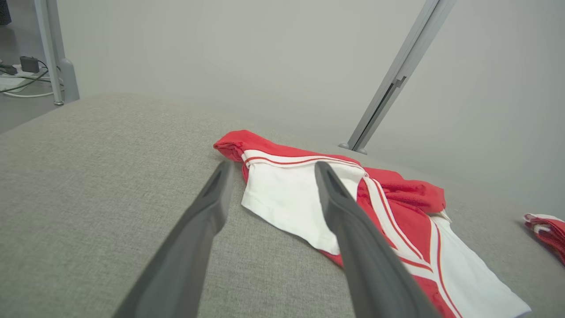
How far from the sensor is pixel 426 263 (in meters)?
0.219

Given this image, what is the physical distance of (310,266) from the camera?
0.201m

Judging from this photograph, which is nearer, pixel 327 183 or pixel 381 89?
pixel 327 183

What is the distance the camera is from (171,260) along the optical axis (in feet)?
0.199

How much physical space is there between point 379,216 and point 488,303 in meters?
0.141

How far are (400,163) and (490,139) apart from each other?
11.70 inches

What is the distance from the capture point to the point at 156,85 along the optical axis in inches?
27.48

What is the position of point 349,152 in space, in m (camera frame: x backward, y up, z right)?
(-0.457, -0.001, 0.142)

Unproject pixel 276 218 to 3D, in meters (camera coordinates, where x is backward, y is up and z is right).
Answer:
(-0.228, -0.071, -0.007)

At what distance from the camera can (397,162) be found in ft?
2.607

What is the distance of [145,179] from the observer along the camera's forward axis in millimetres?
229

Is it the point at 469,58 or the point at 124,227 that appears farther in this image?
the point at 469,58

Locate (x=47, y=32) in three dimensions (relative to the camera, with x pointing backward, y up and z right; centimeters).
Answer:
(-64.8, 38.4, -76.3)

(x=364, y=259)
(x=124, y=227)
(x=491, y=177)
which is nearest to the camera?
(x=364, y=259)

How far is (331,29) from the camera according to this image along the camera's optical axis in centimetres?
58.3

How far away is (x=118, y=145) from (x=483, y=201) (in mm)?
648

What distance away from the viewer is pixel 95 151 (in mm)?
245

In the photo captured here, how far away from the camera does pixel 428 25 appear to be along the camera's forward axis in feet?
1.840

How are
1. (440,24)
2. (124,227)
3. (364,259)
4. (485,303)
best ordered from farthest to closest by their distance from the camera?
(440,24) → (485,303) → (124,227) → (364,259)

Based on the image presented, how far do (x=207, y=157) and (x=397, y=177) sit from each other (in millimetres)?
276

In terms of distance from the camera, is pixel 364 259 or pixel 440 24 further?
pixel 440 24

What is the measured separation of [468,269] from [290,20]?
2.057 ft

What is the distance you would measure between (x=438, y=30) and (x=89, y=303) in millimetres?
817
